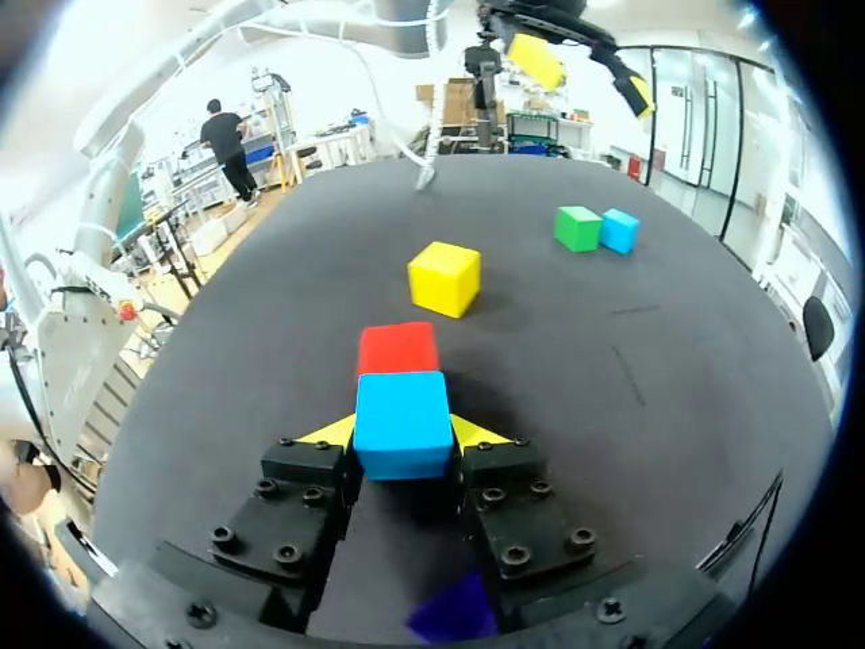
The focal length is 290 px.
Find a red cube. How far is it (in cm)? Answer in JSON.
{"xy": [399, 346], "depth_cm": 10.9}
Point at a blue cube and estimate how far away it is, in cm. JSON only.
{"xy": [402, 423], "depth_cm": 8.2}
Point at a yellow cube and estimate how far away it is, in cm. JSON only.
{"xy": [445, 277], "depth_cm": 15.0}
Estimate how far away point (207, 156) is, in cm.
326.4
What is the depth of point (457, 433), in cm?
8.3
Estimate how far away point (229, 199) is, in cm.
360.2
